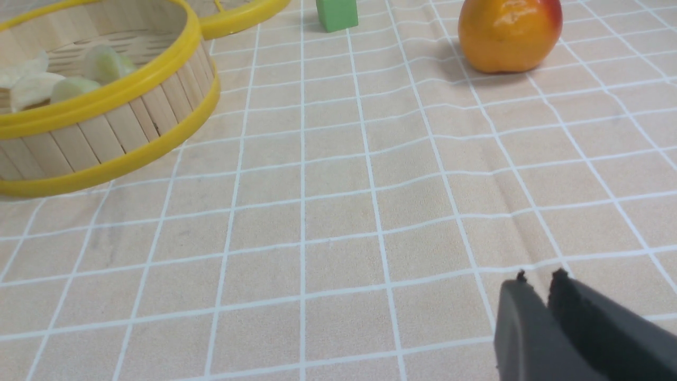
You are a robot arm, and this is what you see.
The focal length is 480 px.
[request] How much more distant from the viewpoint is the surface at x=234, y=177 than the surface at x=354, y=296, in millimetres? Answer in a sentence.
[reply] Along the depth axis, the surface at x=234, y=177 lies beyond the surface at x=354, y=296 by 86 millimetres.
[request] How much more distant from the viewpoint is the surface at x=62, y=347 than the surface at x=591, y=302, in millimetres? Answer in a sentence.
[reply] Along the depth axis, the surface at x=62, y=347 lies beyond the surface at x=591, y=302 by 167 millimetres.
[request] How much more distant from the viewpoint is the surface at x=32, y=198 than the surface at x=393, y=280, in millimetres? Answer in a sentence.
[reply] Along the depth axis, the surface at x=32, y=198 lies beyond the surface at x=393, y=280 by 93 millimetres.
[request] I want to know how far the surface at x=450, y=171 is from the camera. Use millimetres. Answer in a sentence.
[reply] In this image, the depth of the surface at x=450, y=171 is roughly 323 millimetres.
